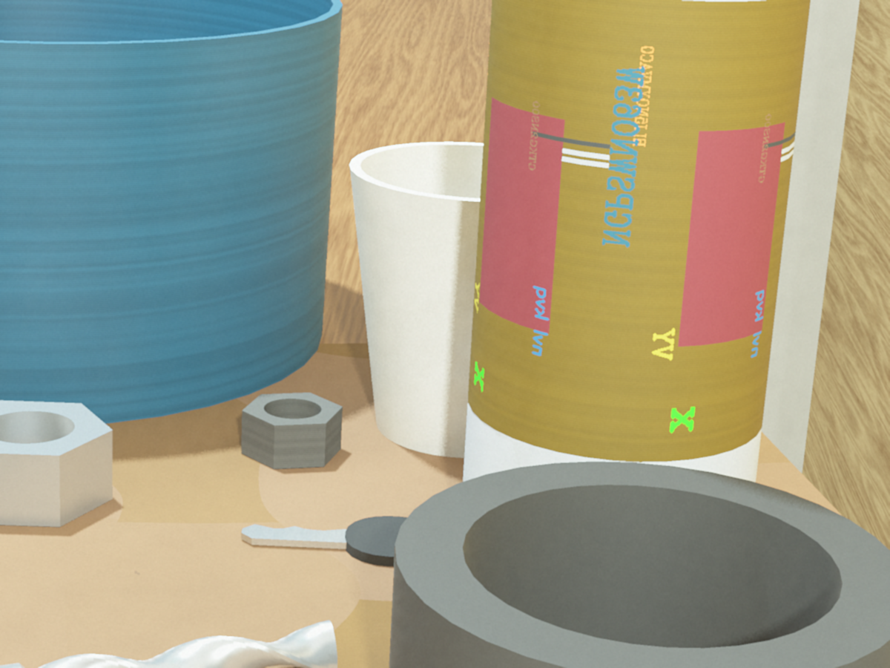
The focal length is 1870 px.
Checking: how far is the key at (x=355, y=539) from my camera right now?
A. 27.1 in B. 19.1 in
B
Could you estimate how far the spot at (x=612, y=471) is from the camera?
A. 9.3 in B. 16.5 in C. 5.3 in D. 29.1 in
B
How far into the scene is the nut at (x=54, y=465), counting from the camera?
A. 11.2 in B. 19.0 in
B
